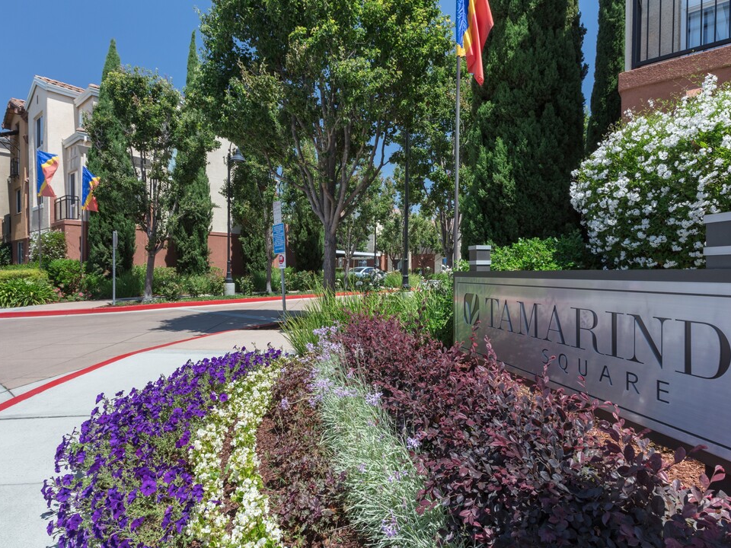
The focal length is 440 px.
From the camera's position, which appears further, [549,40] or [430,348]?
[549,40]

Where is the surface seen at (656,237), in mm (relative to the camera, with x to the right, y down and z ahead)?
(3586, -454, 5261)

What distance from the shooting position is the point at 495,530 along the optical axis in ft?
5.69

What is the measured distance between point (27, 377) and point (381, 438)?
7.13m

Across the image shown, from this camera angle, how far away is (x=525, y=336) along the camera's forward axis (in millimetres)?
3971

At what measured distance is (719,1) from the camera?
7.77 m

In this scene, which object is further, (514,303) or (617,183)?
(617,183)

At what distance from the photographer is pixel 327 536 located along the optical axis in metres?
2.54

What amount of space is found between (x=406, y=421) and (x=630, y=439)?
1.59 meters

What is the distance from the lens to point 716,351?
226 centimetres

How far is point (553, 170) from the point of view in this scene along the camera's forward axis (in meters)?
8.19

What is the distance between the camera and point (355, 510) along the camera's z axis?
2.68 m

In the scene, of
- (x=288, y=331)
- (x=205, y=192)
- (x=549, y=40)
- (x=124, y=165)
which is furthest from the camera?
(x=205, y=192)

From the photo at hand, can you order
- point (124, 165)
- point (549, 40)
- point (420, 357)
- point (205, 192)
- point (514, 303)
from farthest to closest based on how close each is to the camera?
1. point (205, 192)
2. point (124, 165)
3. point (549, 40)
4. point (514, 303)
5. point (420, 357)

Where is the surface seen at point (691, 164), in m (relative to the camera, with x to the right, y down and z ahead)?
(3.65, -1.23, 4.79)

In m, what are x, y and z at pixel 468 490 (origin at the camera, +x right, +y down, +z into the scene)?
(0.43, 0.91, 1.81)

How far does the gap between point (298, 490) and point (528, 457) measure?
5.39 ft

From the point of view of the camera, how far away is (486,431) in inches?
77.8

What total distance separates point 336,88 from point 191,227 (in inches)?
546

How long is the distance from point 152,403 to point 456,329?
11.2 feet

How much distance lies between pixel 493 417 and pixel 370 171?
38.1ft

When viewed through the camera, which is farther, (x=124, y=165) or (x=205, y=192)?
(x=205, y=192)

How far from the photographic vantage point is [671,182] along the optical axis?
504cm
